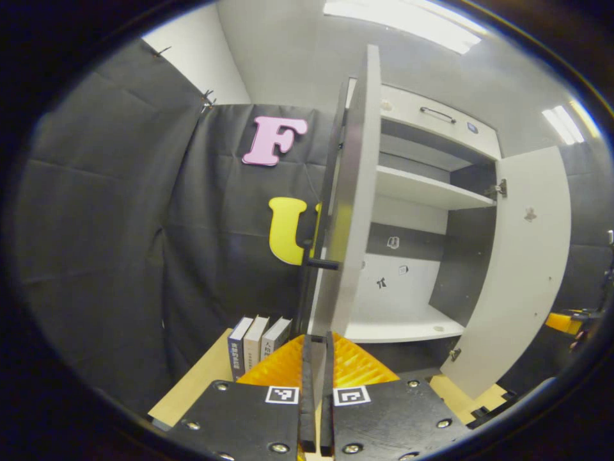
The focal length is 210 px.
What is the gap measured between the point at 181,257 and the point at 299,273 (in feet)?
1.00

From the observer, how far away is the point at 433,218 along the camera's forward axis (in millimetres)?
359

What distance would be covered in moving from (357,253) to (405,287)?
0.30 m

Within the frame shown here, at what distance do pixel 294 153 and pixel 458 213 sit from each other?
0.40m

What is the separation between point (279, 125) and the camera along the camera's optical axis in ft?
1.52

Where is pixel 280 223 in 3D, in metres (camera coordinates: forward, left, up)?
(0.461, 0.060, 0.019)

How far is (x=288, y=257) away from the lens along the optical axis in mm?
461

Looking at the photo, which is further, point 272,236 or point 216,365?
point 272,236

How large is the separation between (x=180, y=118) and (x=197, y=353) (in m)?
0.79

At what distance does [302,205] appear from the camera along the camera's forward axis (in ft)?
1.52

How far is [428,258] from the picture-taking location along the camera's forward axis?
365 millimetres

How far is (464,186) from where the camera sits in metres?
0.31

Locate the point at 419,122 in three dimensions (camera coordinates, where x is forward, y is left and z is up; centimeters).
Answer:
(21.4, -15.3, 17.1)

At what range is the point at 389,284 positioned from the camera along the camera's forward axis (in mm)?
357

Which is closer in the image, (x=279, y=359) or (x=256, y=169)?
(x=279, y=359)

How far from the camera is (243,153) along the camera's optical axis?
18.21 inches

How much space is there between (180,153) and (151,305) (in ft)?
1.52

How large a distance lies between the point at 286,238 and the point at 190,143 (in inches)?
16.05

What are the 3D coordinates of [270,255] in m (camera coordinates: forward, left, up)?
(0.462, 0.085, -0.064)

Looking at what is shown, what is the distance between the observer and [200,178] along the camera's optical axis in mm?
458

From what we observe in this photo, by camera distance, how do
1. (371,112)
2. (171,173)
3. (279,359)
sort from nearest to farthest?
1. (279,359)
2. (371,112)
3. (171,173)

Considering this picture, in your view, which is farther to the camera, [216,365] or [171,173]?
[171,173]

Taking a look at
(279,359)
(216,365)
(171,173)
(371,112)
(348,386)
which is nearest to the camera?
(348,386)
